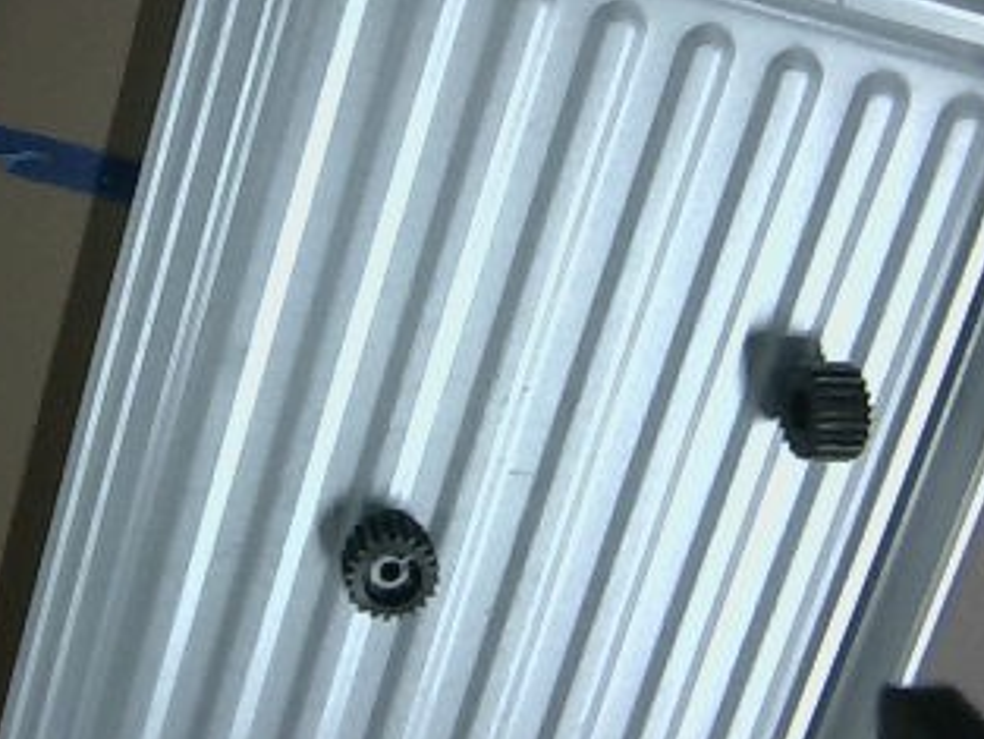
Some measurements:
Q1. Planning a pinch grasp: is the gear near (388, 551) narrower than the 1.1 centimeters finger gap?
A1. nope

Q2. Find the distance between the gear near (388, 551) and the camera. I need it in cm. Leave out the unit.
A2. 32.3

